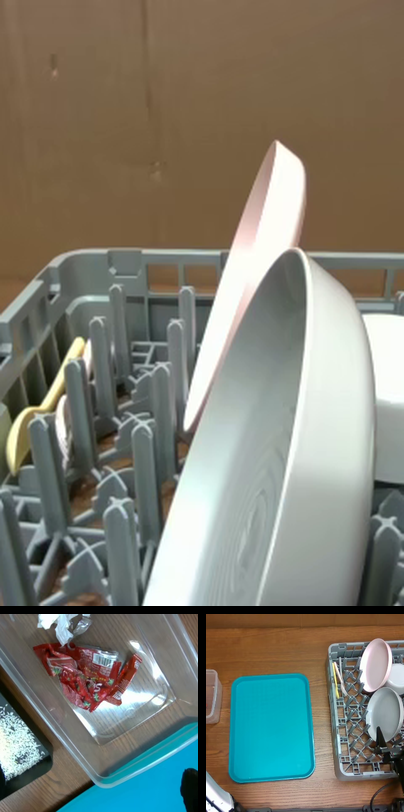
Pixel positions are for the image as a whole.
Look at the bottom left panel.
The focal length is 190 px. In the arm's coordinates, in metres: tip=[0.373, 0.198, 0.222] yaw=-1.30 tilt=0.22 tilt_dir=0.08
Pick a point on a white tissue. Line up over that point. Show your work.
White tissue: at (61, 616)
Where the gripper would land: (87, 699)
Gap right in the picture ~ -0.032 m
Gap up in the picture ~ 0.113 m
Picture right, in the arm's axes = (cos(yaw), sin(yaw)) = (cos(-1.30), sin(-1.30)) = (0.267, -0.964)
Picture up, in the arm's axes = (-sin(yaw), cos(yaw)) = (0.964, 0.267)
Move = gap right * picture right + gap up * picture up = -0.032 * (0.267, -0.964) + 0.113 * (0.964, 0.267) = (0.100, 0.061) m
New position = tip + move = (0.373, 0.198) + (0.100, 0.061) = (0.473, 0.259) m
Distance to move = sqrt(0.100**2 + 0.061**2) = 0.117 m
Lined up already (within 0.02 m)? 0.117 >= 0.02, so no
